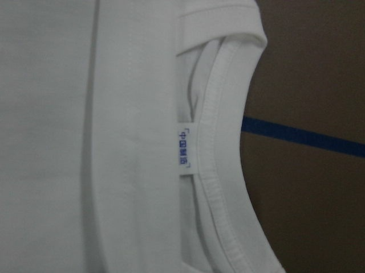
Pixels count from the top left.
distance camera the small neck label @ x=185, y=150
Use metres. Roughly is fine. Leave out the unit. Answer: 0.15
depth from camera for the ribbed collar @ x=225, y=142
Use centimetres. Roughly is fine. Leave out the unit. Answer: 16
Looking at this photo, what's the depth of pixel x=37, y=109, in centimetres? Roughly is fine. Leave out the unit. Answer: 13
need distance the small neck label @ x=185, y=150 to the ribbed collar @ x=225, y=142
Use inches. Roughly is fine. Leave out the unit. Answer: 1
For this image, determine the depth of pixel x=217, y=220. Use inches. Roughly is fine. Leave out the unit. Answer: 6
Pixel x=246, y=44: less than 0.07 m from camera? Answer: no
